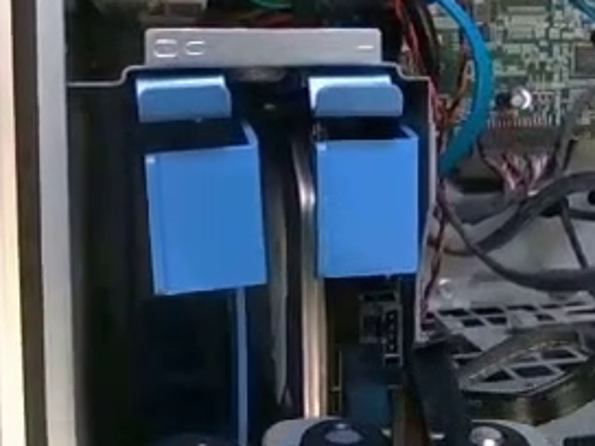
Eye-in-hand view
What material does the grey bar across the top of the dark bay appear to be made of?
It appears to be metal.
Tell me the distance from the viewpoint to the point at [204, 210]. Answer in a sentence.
From where the picture was taken, the point at [204, 210] is about 15.9 centimeters away.
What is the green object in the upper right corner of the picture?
It is a circuit board.
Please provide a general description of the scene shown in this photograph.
The photograph shows the inside of an electronic device, apparently a computer, with two blue pieces set side by side in a dark bay beneath a grey bar. Cables and part of a circuit board are visible on the right. Parts of some rounded grey and black objects appear along the bottom edge.
